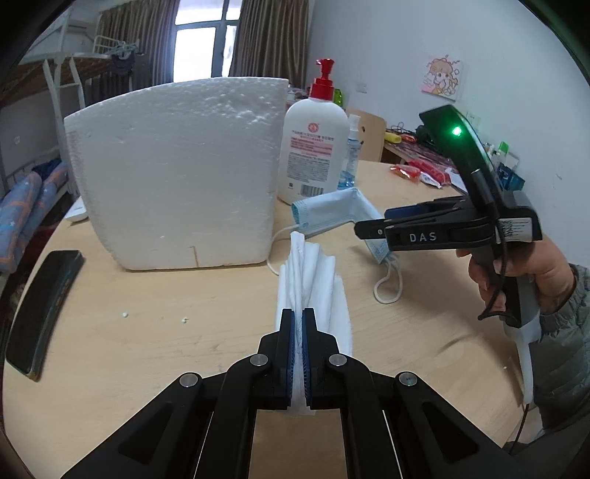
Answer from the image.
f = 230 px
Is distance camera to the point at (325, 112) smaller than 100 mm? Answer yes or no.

no

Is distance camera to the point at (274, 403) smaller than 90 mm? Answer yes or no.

yes

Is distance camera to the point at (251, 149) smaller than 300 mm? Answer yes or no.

yes

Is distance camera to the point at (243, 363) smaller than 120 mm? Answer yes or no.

yes

